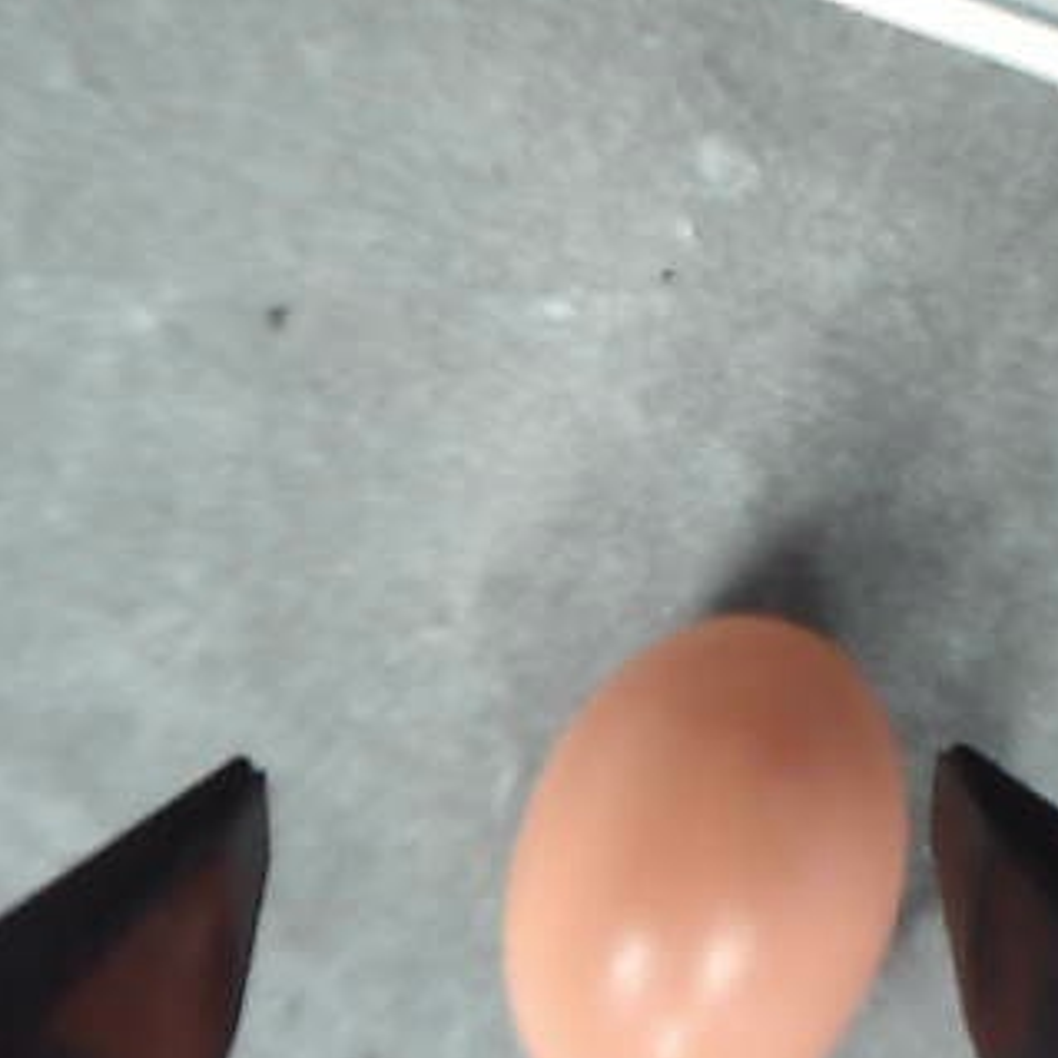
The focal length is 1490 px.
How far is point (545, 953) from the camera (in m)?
0.162
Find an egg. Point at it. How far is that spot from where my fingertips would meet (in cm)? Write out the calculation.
Where the fingertips would meet: pixel (608, 802), depth ~ 12.3 cm
Egg: pixel (704, 873), depth ~ 15.4 cm
Forward = object depth - fingertip depth = 15.4 - 12.3 = 3.1 cm
Right of the fingertips ~ 1.0 cm
Down from the fingertips ~ 1.5 cm
Distance = sqrt(forward**2 + right**2 + down**2) = sqrt(3.1**2 + 1.0**2 + 1.5**2) = 3.6 cm
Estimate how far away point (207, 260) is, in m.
0.221
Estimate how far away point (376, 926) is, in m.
0.200
